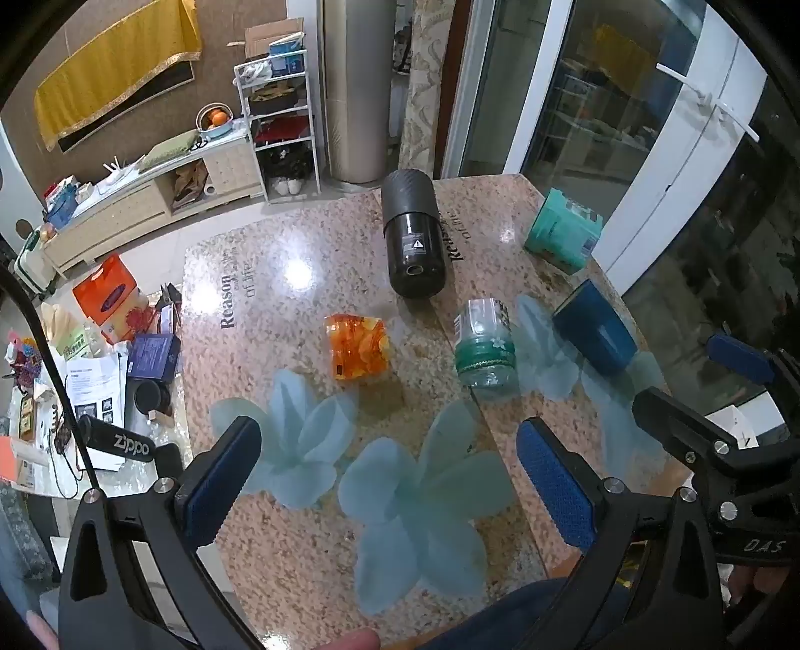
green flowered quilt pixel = Not in the image
the teal cup near (565, 235) depth (m) = 0.353
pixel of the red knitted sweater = Not visible
